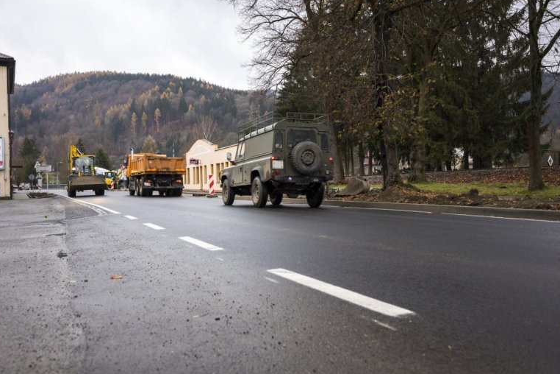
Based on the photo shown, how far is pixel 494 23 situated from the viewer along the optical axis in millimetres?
18534

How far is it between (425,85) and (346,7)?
1008cm

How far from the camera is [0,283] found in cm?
456

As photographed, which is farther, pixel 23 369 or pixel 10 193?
pixel 10 193

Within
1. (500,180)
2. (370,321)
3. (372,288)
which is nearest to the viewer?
(370,321)

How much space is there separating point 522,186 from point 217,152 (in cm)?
2868

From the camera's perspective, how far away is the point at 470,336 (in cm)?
284

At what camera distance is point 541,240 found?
22.9 feet

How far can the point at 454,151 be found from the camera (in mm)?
38721

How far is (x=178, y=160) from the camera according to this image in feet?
104

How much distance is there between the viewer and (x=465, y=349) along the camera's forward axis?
264 centimetres

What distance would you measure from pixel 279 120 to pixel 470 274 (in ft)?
35.7

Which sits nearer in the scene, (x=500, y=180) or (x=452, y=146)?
(x=500, y=180)

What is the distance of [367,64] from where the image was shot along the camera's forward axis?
1643cm

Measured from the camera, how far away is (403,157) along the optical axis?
1668 inches

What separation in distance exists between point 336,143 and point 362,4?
13763mm

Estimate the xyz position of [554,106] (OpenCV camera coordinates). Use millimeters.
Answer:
(23225, -6811, 40559)

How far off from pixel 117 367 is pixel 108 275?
253 cm

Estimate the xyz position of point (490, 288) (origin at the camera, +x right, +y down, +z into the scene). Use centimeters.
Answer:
(176, 85, 400)

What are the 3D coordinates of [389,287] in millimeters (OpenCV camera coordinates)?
(925, 844, 4039)

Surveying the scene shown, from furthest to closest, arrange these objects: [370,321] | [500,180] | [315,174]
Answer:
[500,180] → [315,174] → [370,321]

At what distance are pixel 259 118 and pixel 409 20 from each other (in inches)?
248

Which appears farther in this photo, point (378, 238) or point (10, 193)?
point (10, 193)
